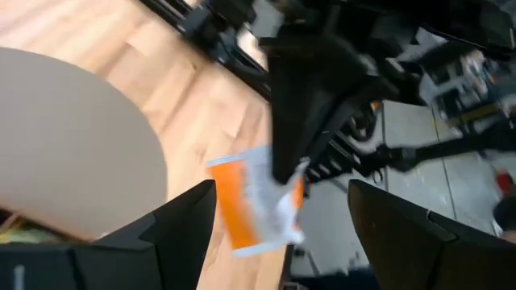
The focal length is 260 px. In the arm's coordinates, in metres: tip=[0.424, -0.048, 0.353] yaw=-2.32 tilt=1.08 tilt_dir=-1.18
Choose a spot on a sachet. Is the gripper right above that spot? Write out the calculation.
Sachet: at (256, 197)
Spot straight below the gripper: (104, 275)
Gap right in the picture ≈ 0.018 m
Gap up in the picture ≈ 0.015 m
Picture right, in the arm's axes = (cos(yaw), sin(yaw)) = (cos(-2.32), sin(-2.32)) = (-0.681, -0.732)
Picture up, in the arm's axes = (-sin(yaw), cos(yaw)) = (0.732, -0.681)
Move = gap right × picture right + gap up × picture up = 0.018 × (-0.681, -0.732) + 0.015 × (0.732, -0.681) = (-0.001, -0.023) m
Target = tip + move = (0.424, -0.048) + (-0.001, -0.023) = (0.423, -0.071) m
Distance to move = √((-0.001)² + (-0.023)²) = 0.023 m
Lined up (within 0.02 m)? 0.023 ≥ 0.02, so no
